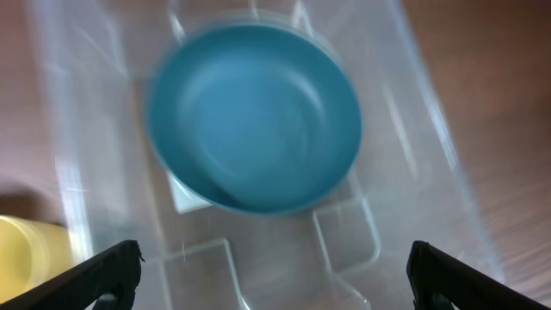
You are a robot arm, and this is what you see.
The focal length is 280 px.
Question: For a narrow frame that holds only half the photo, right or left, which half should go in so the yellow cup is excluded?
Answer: Right

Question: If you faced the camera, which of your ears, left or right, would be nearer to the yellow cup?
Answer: Right

